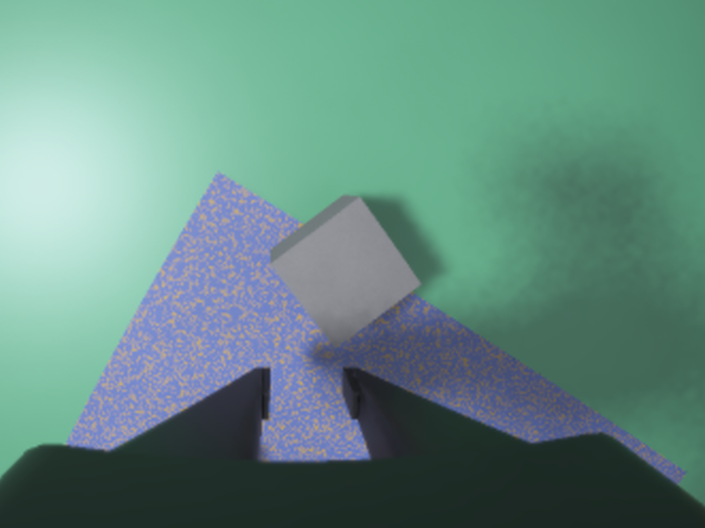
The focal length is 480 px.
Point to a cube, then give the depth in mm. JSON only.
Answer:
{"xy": [343, 269], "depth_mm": 131}

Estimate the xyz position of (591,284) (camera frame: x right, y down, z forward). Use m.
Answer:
(0.097, 0.009, 0.180)

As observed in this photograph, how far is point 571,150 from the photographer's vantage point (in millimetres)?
170

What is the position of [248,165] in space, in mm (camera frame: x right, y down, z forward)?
(-34, -32, 152)

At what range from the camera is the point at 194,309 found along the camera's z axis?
0.16 m

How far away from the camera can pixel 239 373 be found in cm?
16.2

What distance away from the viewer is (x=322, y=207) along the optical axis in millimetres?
158

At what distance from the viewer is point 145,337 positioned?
0.508 ft

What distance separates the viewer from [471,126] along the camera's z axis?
16.2 cm

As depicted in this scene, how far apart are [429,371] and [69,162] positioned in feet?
0.49

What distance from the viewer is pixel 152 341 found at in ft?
0.51

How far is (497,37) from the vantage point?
158 mm
